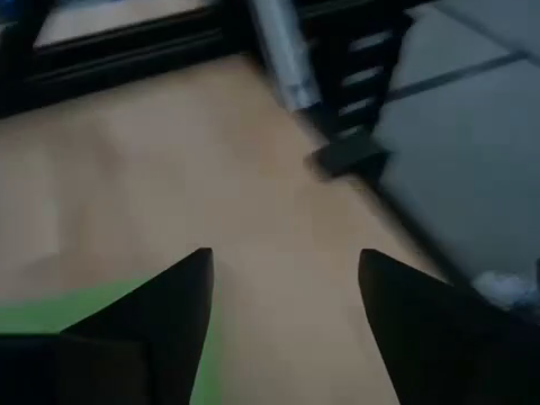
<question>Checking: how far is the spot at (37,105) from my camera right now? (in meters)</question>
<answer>0.322</answer>
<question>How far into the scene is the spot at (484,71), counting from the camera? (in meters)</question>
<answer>1.714</answer>
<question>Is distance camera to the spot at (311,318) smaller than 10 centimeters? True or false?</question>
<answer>False</answer>
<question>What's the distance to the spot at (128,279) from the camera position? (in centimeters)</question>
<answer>21.8</answer>
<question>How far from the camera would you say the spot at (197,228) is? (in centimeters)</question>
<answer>24.1</answer>
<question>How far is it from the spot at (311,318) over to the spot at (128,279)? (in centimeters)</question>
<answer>11.1</answer>
